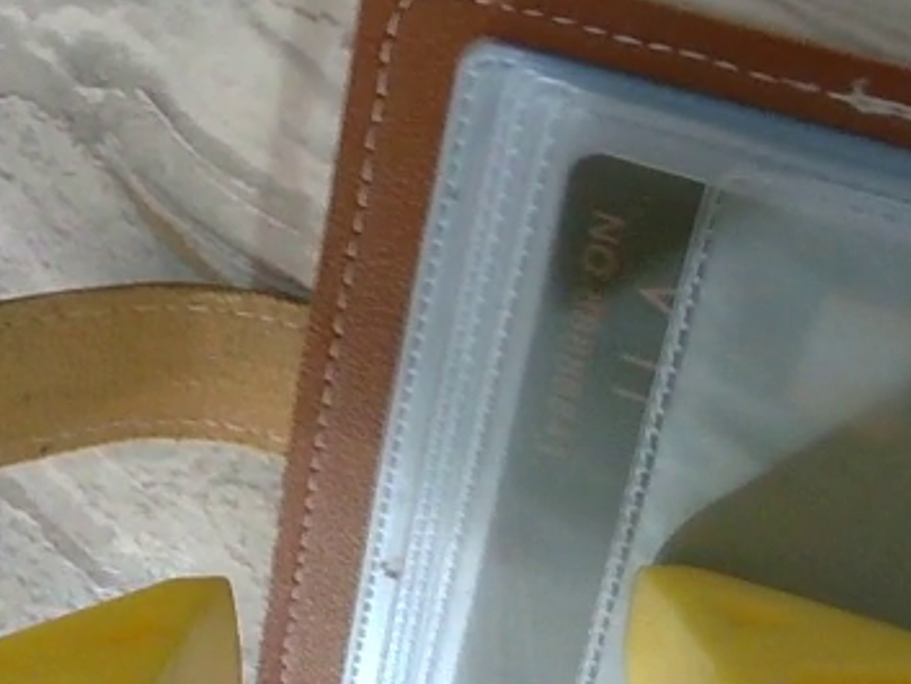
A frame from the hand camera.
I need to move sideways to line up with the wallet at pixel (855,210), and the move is 1.2 in to the right.
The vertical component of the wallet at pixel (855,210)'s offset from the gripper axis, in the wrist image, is 1.6 in up.
